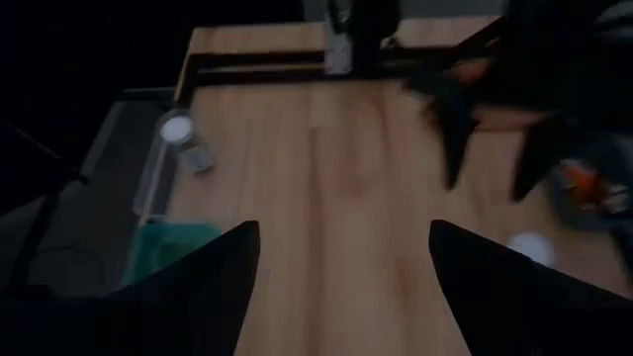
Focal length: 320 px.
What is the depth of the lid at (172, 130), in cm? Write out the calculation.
True size ≈ 4.8 cm
Endpoints: (160, 130), (192, 130)
Apparent size = 192 - 160 = 32 px
Depth = focal length · true size / apparent size = 320 · 4.8 / 32 = 48.0 cm
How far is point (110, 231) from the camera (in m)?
1.466
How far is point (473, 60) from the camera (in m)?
0.662
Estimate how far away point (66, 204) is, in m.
1.541
